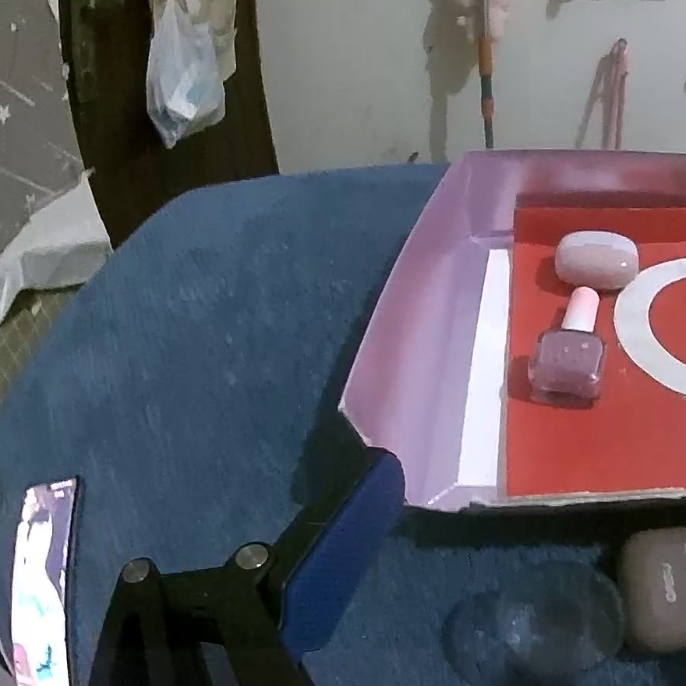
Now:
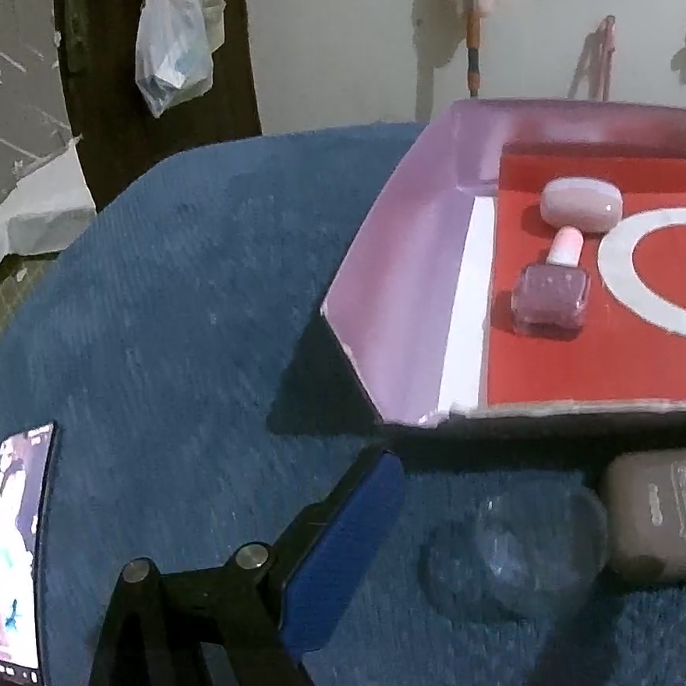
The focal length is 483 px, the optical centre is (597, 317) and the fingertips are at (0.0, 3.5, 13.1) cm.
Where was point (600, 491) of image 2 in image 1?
[616, 574]
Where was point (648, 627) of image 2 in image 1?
out of view
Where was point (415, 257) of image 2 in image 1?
[431, 319]
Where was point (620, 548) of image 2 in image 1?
[636, 626]
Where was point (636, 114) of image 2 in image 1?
[650, 160]
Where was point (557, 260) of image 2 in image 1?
[573, 325]
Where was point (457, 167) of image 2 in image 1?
[472, 218]
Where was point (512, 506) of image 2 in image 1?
[531, 581]
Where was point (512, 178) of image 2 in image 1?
[526, 231]
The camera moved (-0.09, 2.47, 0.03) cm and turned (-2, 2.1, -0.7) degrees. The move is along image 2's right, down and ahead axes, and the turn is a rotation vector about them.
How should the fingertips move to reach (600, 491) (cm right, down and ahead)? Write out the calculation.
Match in image 1: (616, 574)
Lens distortion: too large to triangulate
Estimated depth ≈ 16.1 cm
Right of the camera ≈ 0.1 cm
Down from the camera ≈ 6.1 cm
Offset = (right, down, depth) - fingertips = (0.1, 6.1, 16.1) - (0.0, 3.5, 13.1) = (0.1, 2.6, 3.0) cm
Between the fingers? no
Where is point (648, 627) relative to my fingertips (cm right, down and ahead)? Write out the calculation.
Match in image 1: out of view, so can't triangulate
Estimated depth ≈ 13.4 cm
Right of the camera ≈ 1.7 cm
Down from the camera ≈ 10.2 cm
Offset = (right, down, depth) - fingertips = (1.7, 10.2, 13.4) - (0.0, 3.5, 13.1) = (1.7, 6.7, 0.3) cm
Between the fingers? no
